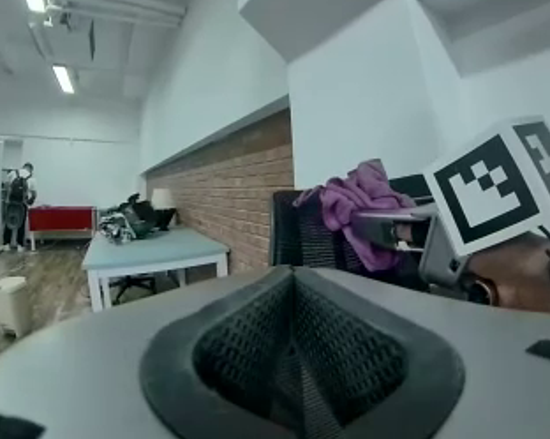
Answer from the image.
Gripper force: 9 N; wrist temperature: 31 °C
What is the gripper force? The gripper force is 9 N.
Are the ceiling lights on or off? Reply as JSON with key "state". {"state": "on"}
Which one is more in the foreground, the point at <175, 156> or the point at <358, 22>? the point at <358, 22>
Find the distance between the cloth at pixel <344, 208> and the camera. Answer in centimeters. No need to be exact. 28cm
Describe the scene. An indoor room with white walls and a section of brick wall, seen over a grey surface with a dark gripper in front. A pale table with a dark pile of items stands to the left, and a purple cloth hangs over a dark chair on the right. Further back on the left there is a red panel and a dark-clothed figure.
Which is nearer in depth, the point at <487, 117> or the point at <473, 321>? the point at <473, 321>
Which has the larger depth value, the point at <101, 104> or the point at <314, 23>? the point at <101, 104>
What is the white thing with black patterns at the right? A cube with fiducial markers
